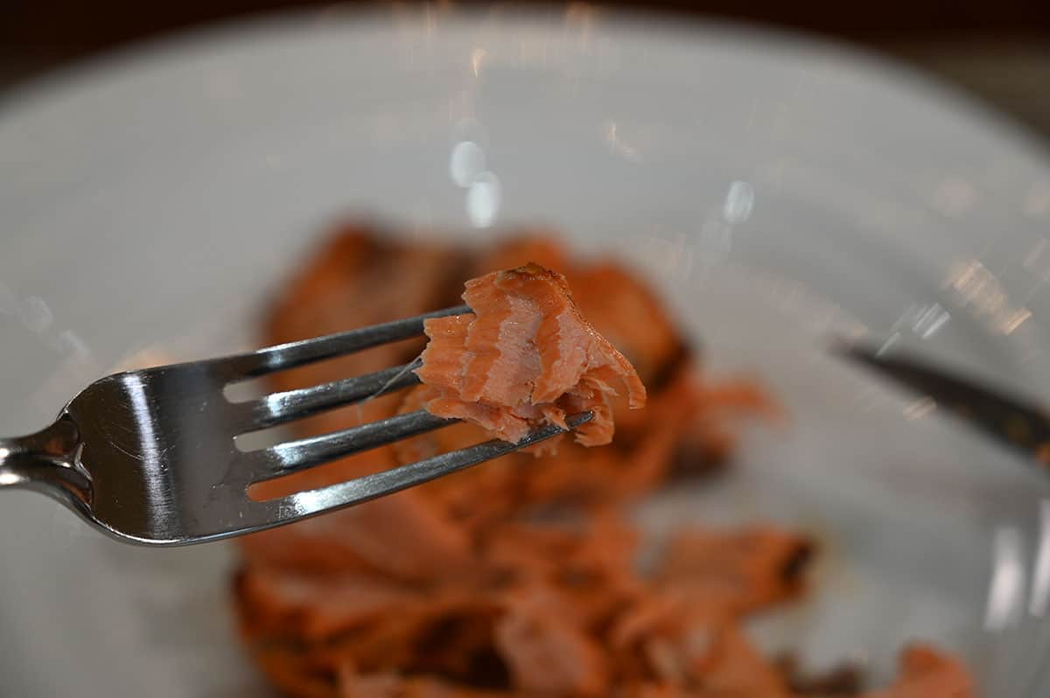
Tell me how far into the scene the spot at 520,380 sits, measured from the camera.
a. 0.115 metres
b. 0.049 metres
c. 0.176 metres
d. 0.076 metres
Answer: c. 0.176 metres
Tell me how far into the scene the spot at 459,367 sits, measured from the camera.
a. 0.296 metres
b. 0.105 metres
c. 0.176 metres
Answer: c. 0.176 metres
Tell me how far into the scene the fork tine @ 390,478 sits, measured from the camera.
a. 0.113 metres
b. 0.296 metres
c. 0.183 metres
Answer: c. 0.183 metres
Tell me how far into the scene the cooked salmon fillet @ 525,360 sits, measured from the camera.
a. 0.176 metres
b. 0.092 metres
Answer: a. 0.176 metres
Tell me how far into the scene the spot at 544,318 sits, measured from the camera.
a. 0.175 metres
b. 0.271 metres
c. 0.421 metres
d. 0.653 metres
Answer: a. 0.175 metres
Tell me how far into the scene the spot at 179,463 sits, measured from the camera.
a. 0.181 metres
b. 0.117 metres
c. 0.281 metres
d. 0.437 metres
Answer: a. 0.181 metres
